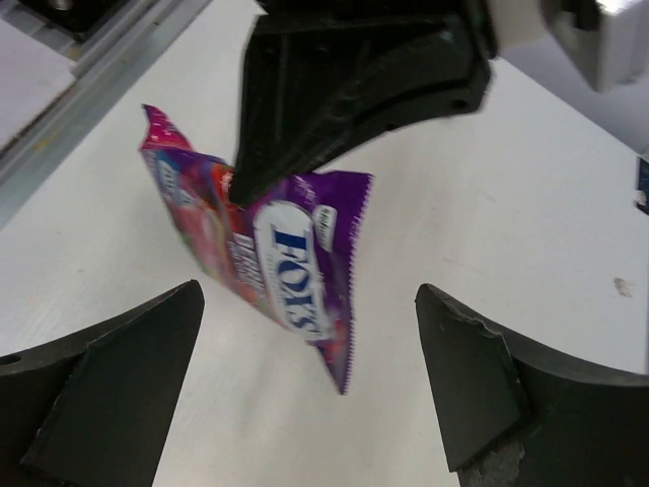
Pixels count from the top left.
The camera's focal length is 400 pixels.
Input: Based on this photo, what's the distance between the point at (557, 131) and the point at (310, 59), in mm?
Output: 575 mm.
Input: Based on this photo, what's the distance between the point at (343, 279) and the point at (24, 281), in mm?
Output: 275 mm.
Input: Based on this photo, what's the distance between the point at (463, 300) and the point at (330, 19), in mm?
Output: 361 mm.
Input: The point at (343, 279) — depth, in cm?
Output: 19 cm.
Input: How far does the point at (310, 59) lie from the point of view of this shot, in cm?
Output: 17 cm.
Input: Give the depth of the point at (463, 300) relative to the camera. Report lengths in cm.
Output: 45 cm.
